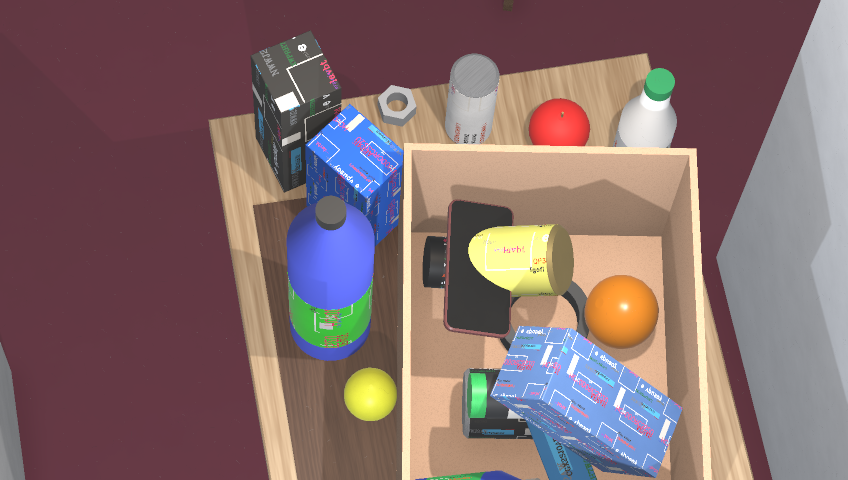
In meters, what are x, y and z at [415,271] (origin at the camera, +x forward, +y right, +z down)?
(2.585, -0.009, 0.035)

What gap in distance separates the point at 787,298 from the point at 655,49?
2.034 feet

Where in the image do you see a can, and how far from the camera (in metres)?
(525, 258), 2.414 metres

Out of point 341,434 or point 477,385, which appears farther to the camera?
point 341,434

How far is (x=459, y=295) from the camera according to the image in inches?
95.27

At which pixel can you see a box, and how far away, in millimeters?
(586, 400), 2282 millimeters

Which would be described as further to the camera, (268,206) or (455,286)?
(268,206)

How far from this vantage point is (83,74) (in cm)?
348.2

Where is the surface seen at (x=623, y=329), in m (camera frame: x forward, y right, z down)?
(2.486, 0.211, 0.095)

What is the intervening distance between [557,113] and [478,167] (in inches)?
7.59

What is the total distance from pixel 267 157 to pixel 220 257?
2.533ft

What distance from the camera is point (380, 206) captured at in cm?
250.4

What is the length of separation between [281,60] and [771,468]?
115.5 centimetres

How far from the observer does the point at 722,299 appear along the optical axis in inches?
133.22

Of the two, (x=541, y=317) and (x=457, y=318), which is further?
(x=541, y=317)

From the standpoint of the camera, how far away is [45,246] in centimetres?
337.5

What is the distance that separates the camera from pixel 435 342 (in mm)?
2554

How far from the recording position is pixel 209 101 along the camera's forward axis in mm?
3473

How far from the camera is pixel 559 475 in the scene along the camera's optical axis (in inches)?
95.46
